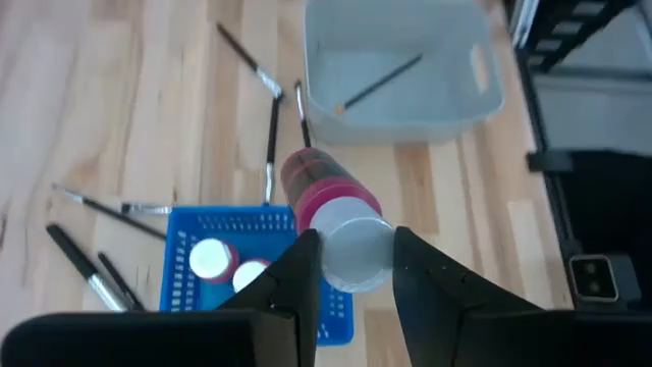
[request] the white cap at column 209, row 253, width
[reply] Approx. 28 mm.
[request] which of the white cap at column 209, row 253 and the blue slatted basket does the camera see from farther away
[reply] The blue slatted basket.
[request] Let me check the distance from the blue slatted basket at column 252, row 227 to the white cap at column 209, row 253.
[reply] Approx. 93 mm.
